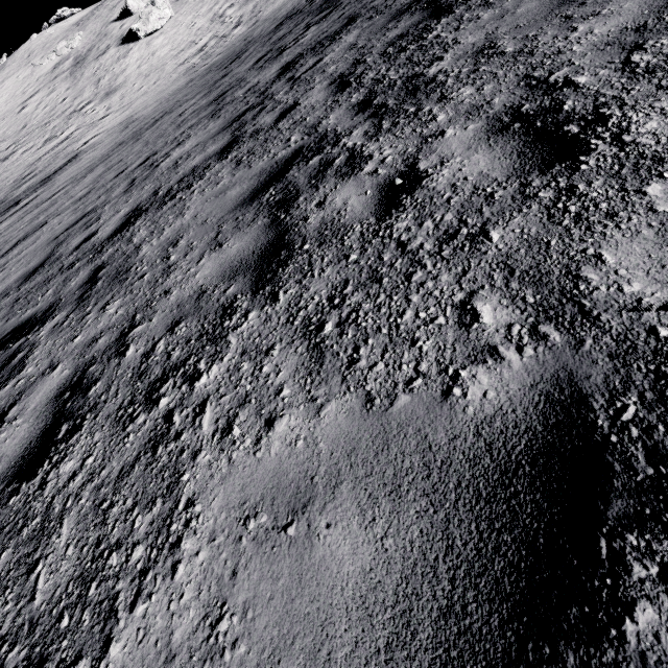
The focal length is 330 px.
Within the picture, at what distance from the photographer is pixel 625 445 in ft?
3.59

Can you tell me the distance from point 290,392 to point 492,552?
43.6 inches

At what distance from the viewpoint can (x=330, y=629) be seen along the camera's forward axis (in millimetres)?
1104

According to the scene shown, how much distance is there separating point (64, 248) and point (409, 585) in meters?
7.60

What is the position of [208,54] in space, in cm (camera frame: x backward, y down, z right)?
(-2248, -1880, -847)

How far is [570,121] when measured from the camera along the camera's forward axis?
227cm

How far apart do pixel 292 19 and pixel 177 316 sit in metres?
18.0

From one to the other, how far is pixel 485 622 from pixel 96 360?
127 inches

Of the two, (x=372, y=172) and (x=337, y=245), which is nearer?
(x=337, y=245)

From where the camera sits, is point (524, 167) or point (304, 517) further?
point (524, 167)

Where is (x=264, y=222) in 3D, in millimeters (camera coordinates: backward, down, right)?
(-3264, -1086, -678)

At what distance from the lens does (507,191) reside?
2094 millimetres

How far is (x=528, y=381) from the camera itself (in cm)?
134

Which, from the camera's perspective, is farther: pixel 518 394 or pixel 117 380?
pixel 117 380

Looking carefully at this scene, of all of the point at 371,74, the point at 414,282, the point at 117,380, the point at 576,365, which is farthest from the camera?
the point at 371,74

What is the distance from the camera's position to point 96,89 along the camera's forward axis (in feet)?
84.2

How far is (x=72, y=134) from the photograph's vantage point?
21438mm

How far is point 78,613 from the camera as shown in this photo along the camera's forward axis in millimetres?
1501

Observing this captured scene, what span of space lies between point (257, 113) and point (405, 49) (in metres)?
2.95

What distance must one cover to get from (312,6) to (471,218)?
18.0 m

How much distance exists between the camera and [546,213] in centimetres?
185

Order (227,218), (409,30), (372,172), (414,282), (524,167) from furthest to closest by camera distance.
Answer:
(409,30) > (227,218) > (372,172) > (524,167) > (414,282)

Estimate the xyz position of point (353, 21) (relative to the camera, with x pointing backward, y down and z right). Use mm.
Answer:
(-8234, -7707, 476)
